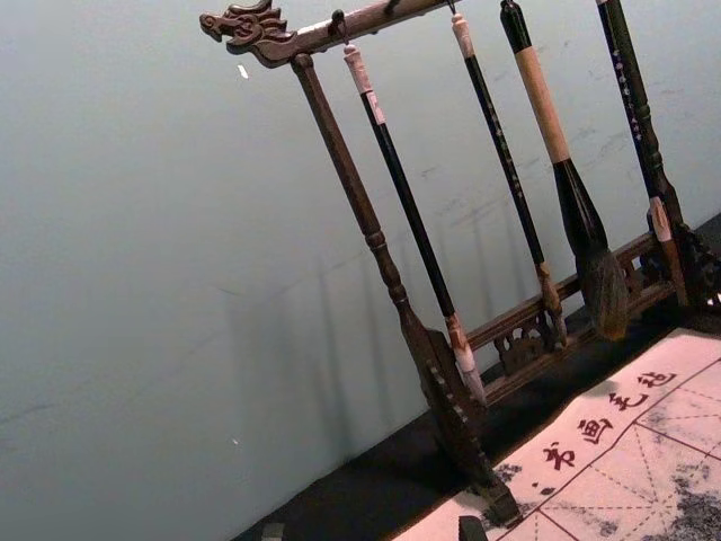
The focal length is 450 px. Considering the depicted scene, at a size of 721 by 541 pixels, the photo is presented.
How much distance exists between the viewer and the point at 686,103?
1.615ft

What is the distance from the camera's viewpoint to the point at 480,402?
0.266m

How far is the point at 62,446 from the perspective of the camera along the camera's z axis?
1.021 ft

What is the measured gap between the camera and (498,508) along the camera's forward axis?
0.777ft

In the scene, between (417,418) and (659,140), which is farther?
(659,140)

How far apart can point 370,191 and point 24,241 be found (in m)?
0.248

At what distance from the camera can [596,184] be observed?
1.530 ft

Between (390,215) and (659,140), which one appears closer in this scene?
(390,215)

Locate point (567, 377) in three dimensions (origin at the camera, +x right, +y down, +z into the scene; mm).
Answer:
(142, 78, 305)

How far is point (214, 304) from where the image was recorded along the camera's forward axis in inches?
13.19

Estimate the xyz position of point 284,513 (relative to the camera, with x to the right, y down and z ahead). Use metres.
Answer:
(-0.058, 0.185, 0.327)

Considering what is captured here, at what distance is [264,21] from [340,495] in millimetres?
305

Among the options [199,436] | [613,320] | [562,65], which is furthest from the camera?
[562,65]

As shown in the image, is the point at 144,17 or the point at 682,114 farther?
the point at 682,114

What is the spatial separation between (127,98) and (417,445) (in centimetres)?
32.6

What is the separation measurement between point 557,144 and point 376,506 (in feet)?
0.846

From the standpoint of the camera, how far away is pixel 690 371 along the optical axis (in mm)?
277

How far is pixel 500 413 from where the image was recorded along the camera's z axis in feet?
0.971

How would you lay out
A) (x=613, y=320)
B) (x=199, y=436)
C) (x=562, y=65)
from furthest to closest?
(x=562, y=65) → (x=199, y=436) → (x=613, y=320)

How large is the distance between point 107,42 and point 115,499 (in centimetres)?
32.6

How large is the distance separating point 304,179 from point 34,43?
0.197 m

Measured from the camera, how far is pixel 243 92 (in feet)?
1.085

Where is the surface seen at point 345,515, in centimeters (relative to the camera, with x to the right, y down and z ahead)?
(-1.1, 17.0, 29.8)
